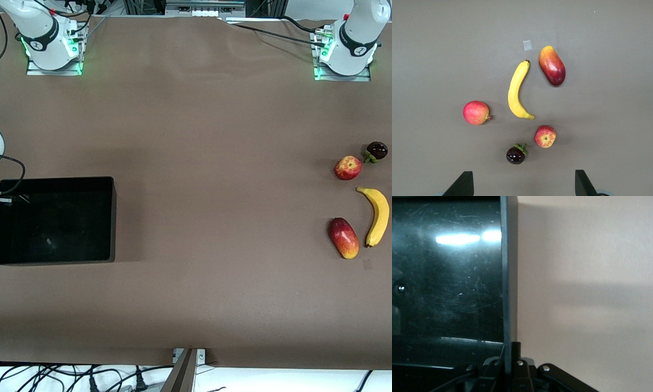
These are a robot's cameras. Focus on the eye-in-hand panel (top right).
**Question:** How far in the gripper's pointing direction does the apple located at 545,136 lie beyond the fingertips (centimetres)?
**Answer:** 36.2 cm.

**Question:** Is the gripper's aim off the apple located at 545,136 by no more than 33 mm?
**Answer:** No.

